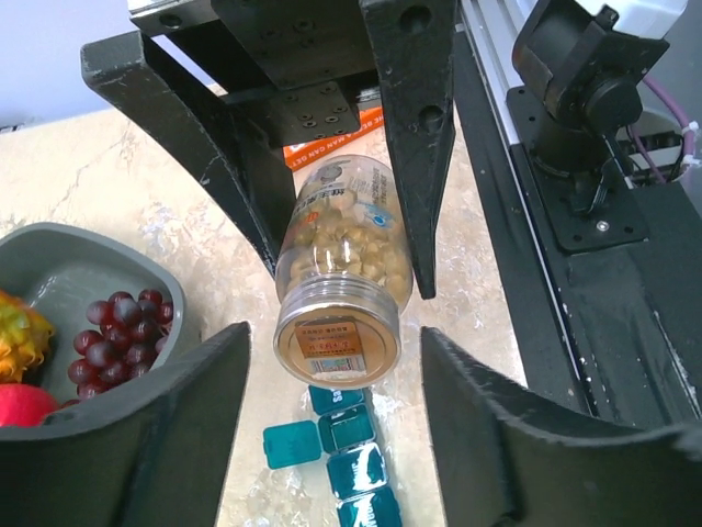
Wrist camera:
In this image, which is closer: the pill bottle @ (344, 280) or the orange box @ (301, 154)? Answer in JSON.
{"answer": "pill bottle"}
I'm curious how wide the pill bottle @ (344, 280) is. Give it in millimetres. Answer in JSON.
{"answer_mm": 49}
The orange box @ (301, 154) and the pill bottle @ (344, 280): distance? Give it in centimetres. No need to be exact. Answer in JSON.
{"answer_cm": 35}
